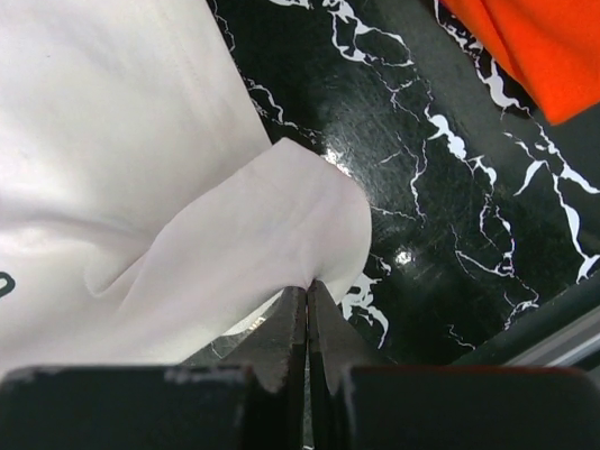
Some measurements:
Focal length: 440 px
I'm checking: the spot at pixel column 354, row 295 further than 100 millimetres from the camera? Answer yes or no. Yes
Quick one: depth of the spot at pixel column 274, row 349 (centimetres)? Around 8.8 centimetres
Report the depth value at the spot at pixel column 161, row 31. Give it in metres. Around 0.203 metres
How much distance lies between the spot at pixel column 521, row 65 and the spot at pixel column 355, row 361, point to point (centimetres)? Around 17.6 centimetres
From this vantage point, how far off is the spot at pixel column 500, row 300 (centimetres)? Around 26.6 centimetres
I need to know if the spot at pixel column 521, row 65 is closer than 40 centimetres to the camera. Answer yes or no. Yes
